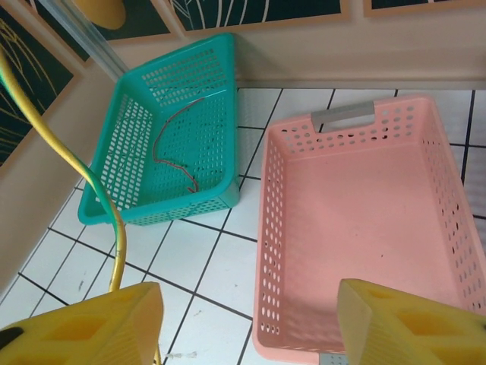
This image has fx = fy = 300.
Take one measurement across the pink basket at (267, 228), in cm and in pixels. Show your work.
Physical size ≈ 21.8 cm
Edges: (256, 255), (464, 192)
Size in pixels = √((464 − 256)² + (255 − 192)²) = 217 px
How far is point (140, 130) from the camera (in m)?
0.615
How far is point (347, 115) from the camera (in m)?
0.391
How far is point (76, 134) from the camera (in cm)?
73.3
